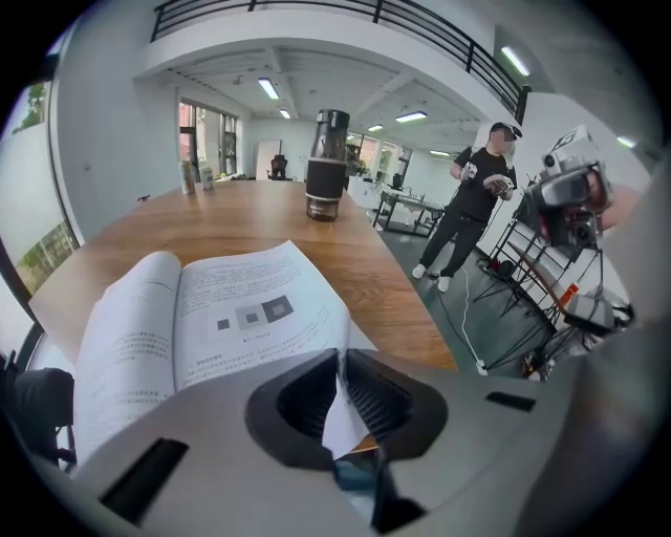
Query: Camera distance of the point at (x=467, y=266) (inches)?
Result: It's about 84.2 inches away.
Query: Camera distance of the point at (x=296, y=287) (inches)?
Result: It's about 7.5 inches away.
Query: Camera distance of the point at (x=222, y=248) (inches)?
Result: It's about 9.4 inches away.
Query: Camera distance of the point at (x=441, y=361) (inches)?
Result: It's about 5.7 inches away.
